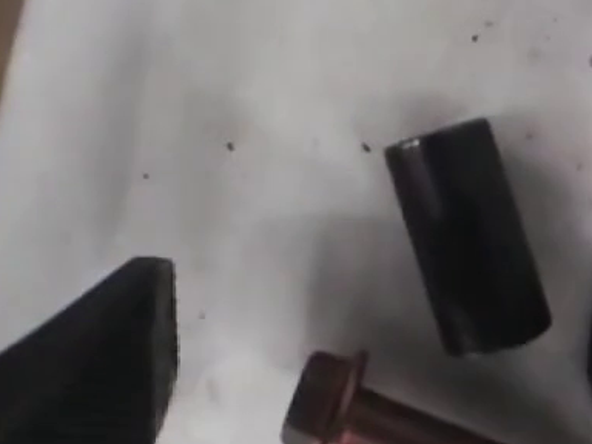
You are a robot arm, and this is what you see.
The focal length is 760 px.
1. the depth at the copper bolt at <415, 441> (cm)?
12.2 cm
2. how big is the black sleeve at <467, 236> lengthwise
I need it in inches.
1.4 in
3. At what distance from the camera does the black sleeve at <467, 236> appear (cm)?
11.8 cm
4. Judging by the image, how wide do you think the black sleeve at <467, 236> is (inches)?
0.7 in
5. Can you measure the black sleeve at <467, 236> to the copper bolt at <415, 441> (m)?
0.035 m
